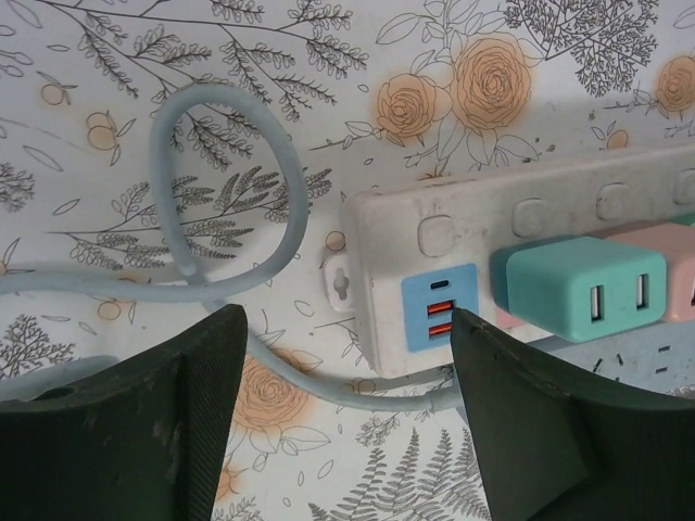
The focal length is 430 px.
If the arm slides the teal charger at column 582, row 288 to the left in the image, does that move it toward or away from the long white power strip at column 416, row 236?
Toward.

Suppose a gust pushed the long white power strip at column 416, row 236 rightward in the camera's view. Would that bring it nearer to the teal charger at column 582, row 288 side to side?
Yes.

